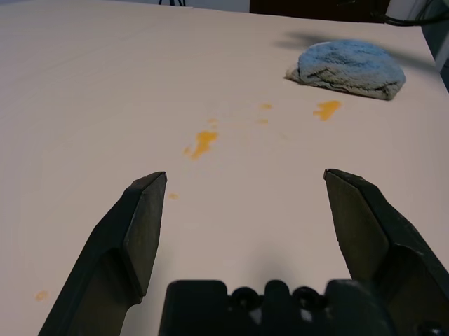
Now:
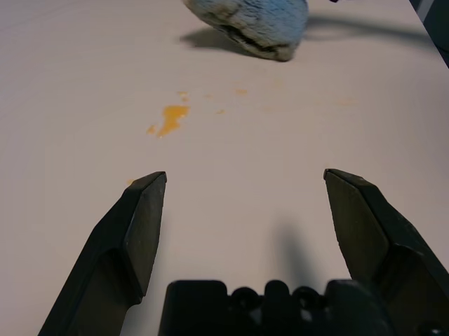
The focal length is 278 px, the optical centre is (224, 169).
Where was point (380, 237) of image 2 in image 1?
on the gripper
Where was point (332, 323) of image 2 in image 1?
on the gripper
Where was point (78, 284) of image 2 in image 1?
on the gripper
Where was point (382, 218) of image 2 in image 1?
on the gripper
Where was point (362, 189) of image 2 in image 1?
on the gripper
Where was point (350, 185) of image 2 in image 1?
on the gripper
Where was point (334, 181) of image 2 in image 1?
on the gripper
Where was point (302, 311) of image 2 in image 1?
on the gripper
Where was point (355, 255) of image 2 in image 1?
on the gripper
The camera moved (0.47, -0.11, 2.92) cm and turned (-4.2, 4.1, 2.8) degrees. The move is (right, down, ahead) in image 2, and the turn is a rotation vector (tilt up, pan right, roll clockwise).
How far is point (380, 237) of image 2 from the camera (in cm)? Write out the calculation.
Same point in image 1: it moves with the camera, so can't triangulate
Depth by eye: about 8.0 cm
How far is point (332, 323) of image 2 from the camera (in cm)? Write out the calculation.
Same point in image 1: it moves with the camera, so can't triangulate
Depth by eye: about 5.7 cm
